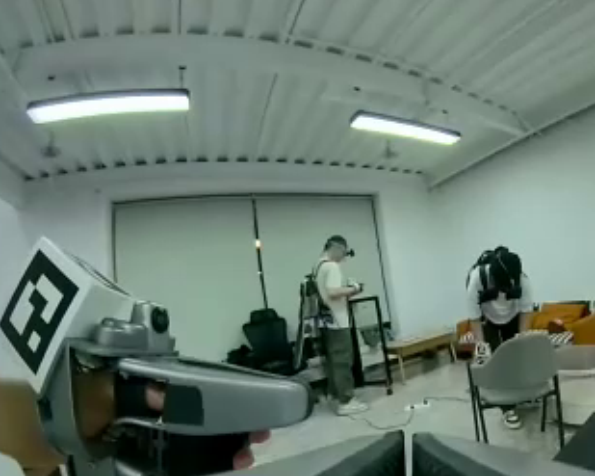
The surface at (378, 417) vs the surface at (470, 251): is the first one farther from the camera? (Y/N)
N
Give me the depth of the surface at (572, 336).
about 1.7 m
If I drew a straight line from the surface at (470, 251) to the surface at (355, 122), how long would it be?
about 2.7 m
